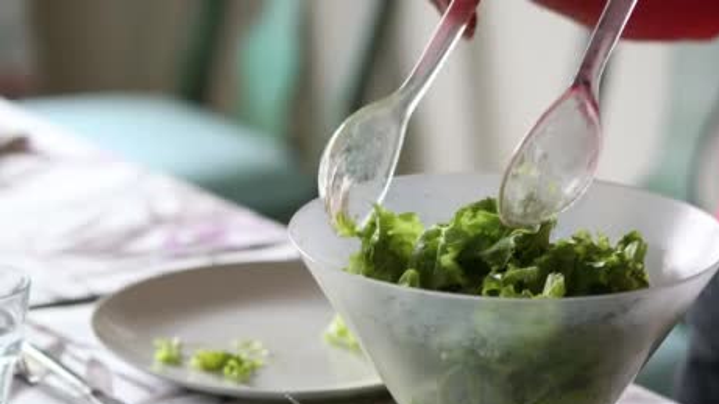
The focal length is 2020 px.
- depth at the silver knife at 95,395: 1.26 metres
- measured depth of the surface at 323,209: 1.23 metres
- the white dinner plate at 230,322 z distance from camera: 1.39 metres
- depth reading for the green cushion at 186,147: 2.58 metres
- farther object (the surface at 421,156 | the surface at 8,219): the surface at 421,156
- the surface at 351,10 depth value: 2.90 metres
